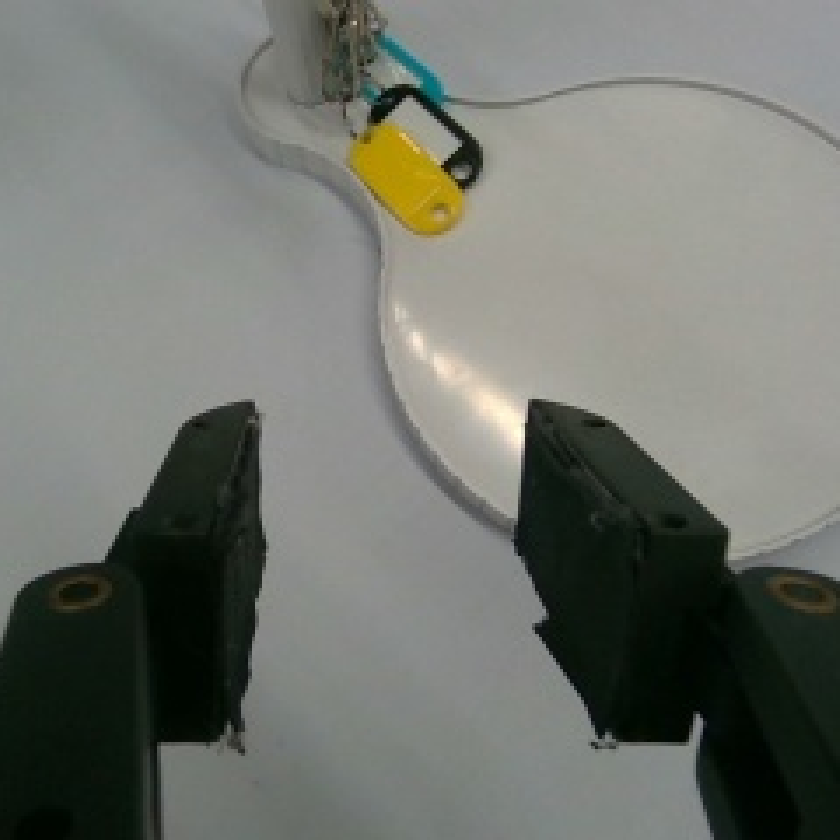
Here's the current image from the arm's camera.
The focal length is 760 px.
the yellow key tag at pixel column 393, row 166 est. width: 2.2 cm
